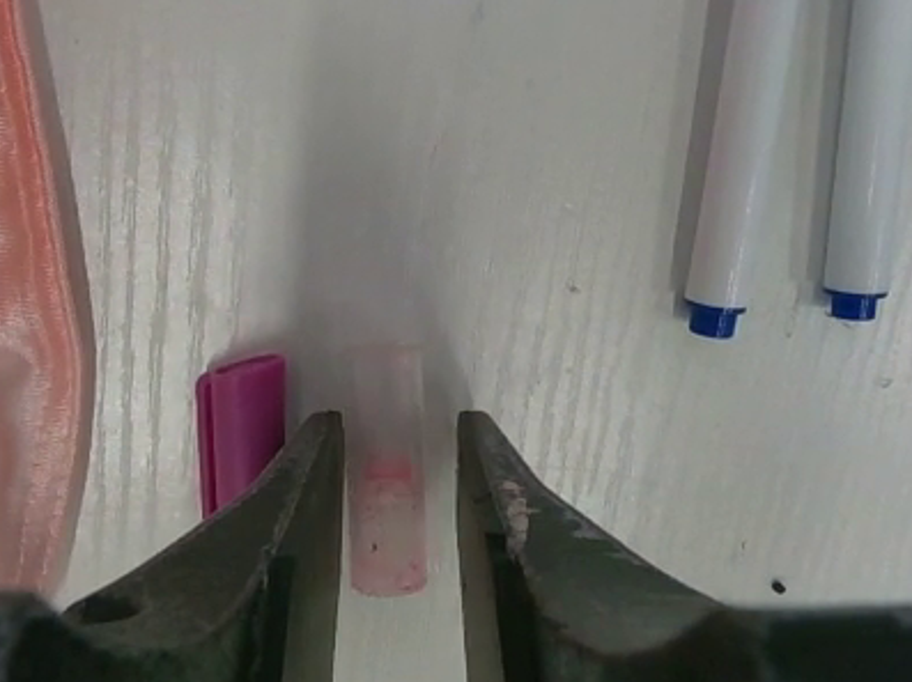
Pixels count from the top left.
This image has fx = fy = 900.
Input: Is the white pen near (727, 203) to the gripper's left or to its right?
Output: Easy: right.
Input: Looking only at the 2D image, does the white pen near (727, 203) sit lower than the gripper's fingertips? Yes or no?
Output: No.
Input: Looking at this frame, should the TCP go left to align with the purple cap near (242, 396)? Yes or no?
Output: yes
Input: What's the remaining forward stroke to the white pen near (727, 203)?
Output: I'd say 0.9 in.
